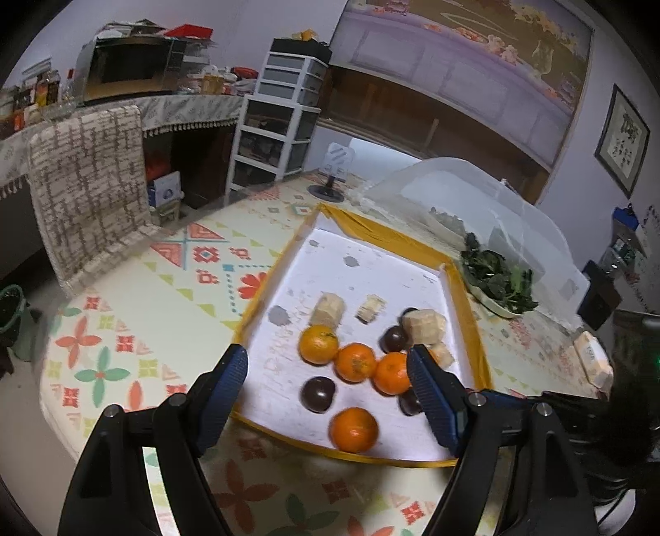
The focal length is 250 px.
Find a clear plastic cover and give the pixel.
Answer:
[474,198]

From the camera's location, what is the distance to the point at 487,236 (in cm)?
55.8

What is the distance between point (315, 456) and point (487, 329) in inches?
12.69

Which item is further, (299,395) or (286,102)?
(286,102)

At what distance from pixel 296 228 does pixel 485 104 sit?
141.2 cm

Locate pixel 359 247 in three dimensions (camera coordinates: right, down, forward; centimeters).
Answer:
(4.9, -4.9, 38.2)

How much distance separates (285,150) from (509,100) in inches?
53.16

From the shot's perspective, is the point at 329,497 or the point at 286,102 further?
the point at 286,102

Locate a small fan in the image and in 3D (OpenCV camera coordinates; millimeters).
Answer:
(330,177), at (6, -214, 503)

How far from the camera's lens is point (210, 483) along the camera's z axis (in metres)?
0.110

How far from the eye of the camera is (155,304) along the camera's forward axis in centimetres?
19.7

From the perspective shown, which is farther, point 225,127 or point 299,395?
point 225,127

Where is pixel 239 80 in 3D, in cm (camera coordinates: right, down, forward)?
(-56.5, -127.9, 118.3)

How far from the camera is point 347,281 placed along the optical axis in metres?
0.307

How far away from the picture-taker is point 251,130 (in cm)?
125.9

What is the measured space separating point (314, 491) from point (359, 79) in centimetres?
184.1

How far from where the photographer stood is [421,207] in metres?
0.532

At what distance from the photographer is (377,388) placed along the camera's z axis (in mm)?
205

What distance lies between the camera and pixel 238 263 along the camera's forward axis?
277 mm
